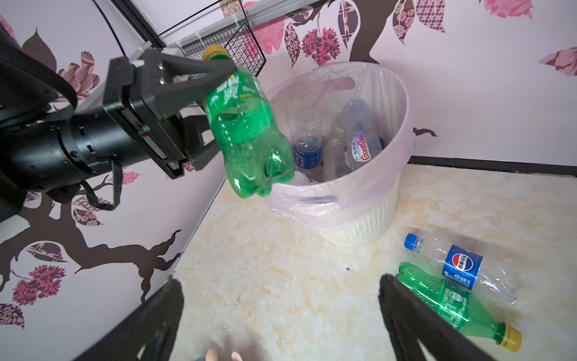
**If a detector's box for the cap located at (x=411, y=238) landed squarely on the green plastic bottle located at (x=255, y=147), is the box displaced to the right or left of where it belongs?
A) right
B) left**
B

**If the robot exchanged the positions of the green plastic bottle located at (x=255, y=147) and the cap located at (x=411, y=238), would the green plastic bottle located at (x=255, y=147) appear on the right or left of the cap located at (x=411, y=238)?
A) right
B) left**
A

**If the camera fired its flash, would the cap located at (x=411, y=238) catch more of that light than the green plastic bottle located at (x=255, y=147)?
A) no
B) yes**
A

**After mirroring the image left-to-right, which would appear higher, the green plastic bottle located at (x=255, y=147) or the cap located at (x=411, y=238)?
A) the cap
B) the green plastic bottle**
B

